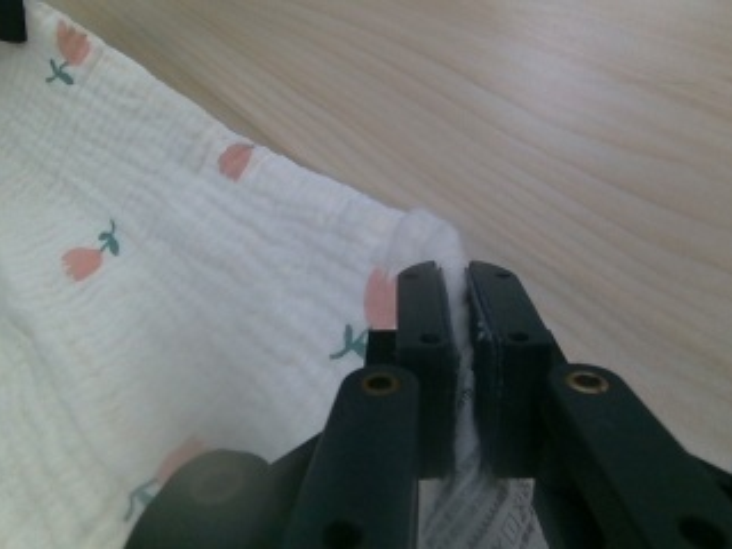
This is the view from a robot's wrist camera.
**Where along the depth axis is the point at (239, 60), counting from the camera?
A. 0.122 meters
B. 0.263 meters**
B

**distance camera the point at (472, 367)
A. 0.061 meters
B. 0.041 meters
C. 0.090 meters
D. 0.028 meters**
C

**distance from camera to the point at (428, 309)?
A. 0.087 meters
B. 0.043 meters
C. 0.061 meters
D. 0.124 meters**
A

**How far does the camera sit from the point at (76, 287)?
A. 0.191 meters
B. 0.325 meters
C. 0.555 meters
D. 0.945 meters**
A

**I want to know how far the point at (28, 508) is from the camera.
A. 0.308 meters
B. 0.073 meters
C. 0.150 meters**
C

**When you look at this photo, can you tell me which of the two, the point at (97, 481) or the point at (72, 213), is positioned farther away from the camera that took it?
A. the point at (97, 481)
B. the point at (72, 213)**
B

